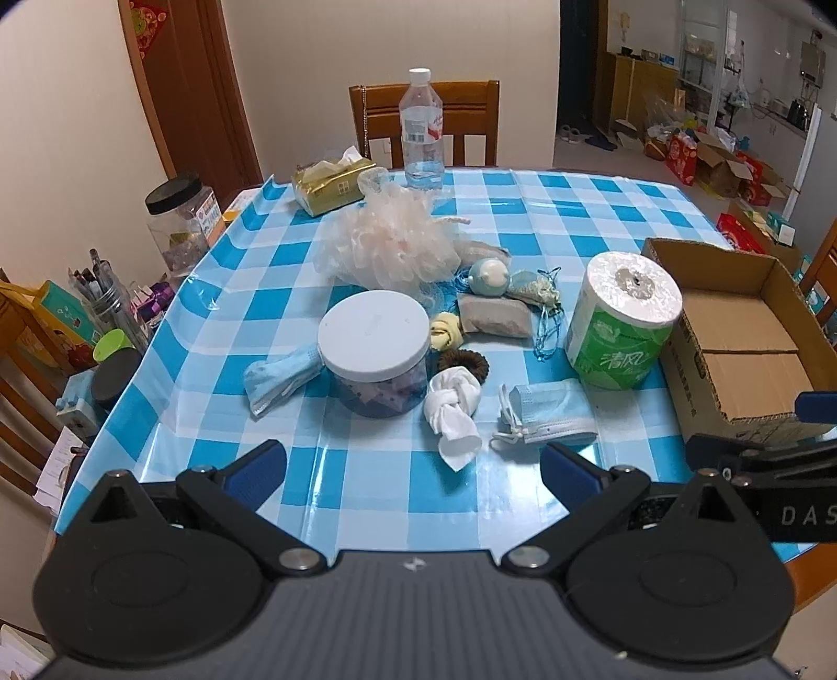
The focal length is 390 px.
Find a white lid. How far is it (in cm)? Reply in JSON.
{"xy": [373, 336], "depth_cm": 32.9}
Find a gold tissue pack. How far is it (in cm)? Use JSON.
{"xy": [327, 185], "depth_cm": 59.3}
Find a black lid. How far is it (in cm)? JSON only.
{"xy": [184, 187], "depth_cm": 44.9}
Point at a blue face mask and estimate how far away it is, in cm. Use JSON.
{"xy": [544, 411], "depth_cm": 31.0}
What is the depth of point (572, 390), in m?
0.327
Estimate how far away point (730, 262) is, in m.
0.390
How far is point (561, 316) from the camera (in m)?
0.423
